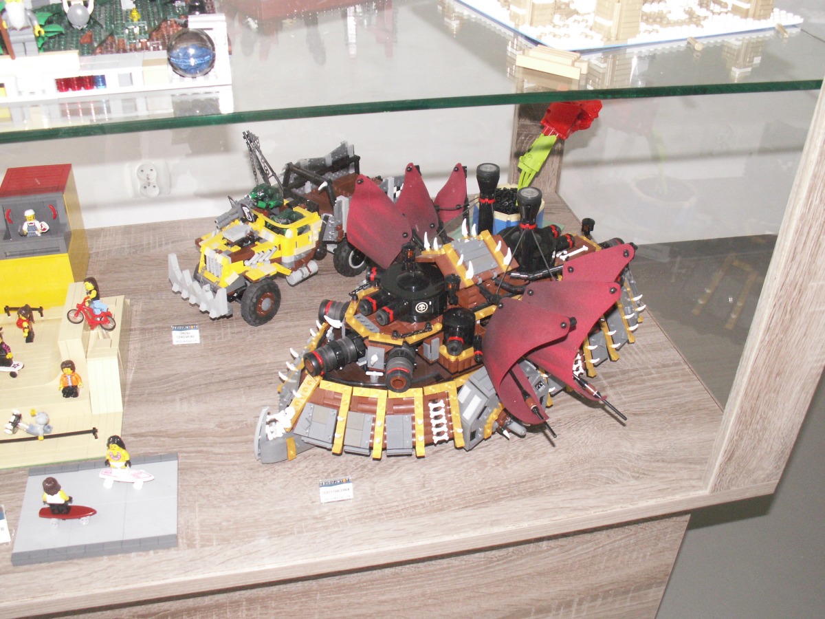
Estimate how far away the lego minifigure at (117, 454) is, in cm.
81.3
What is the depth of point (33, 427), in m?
0.846
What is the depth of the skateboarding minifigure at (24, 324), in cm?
95.7
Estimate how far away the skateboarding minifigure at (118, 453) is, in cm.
81.3
